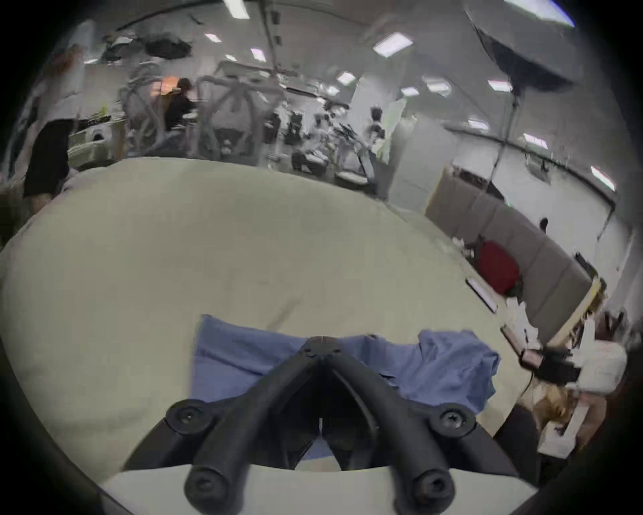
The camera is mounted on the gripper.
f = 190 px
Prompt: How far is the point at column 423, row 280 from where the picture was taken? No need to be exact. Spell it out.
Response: forty-four centimetres

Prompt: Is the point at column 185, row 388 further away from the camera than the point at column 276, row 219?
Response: no

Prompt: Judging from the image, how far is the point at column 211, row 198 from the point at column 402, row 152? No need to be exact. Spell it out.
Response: three hundred twenty centimetres

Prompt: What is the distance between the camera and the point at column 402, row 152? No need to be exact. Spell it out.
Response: two hundred sixty-eight centimetres

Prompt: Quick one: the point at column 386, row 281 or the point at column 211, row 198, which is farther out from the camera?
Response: the point at column 211, row 198

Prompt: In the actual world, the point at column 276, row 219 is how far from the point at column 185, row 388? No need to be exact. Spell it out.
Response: forty centimetres

